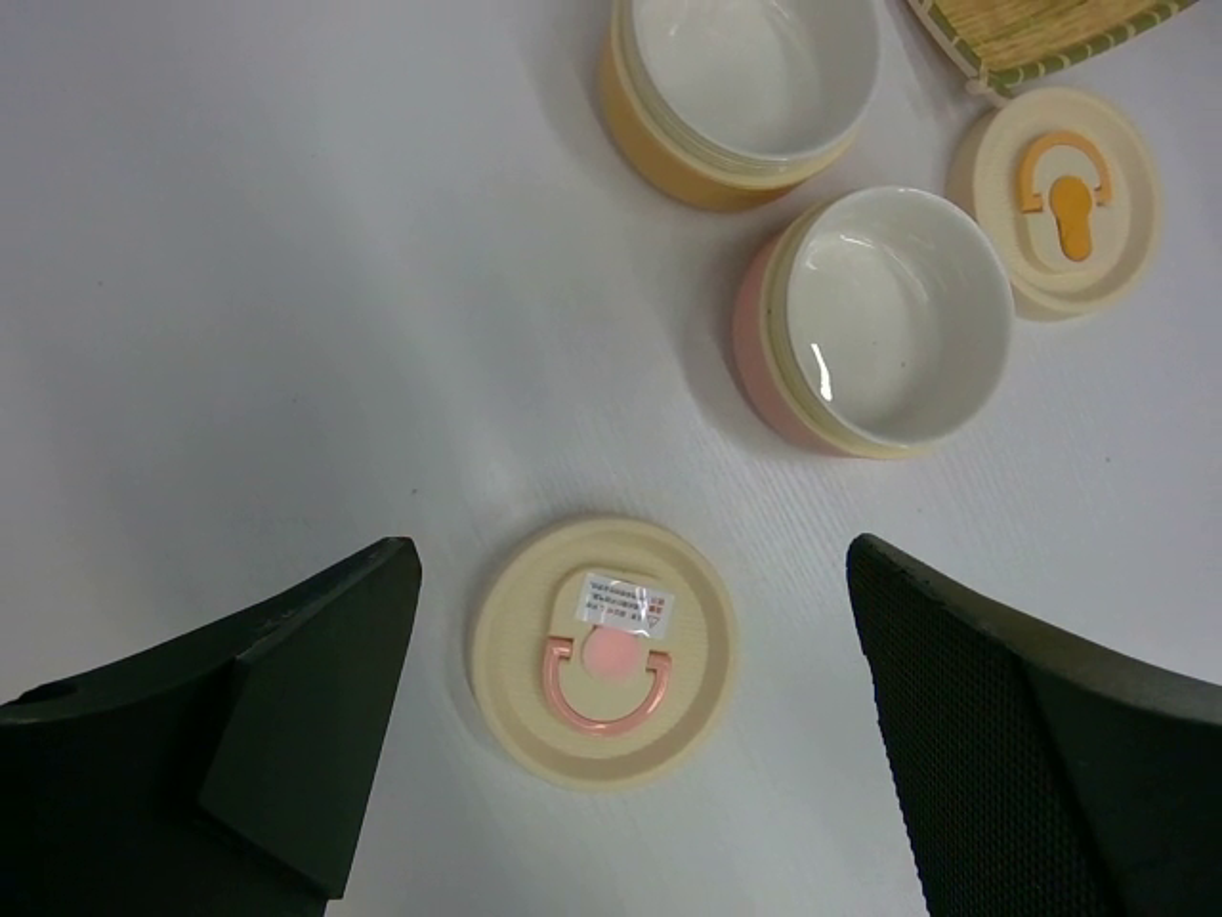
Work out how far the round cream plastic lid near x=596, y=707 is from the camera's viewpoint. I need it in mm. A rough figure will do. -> 311
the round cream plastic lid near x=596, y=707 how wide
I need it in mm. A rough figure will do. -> 114
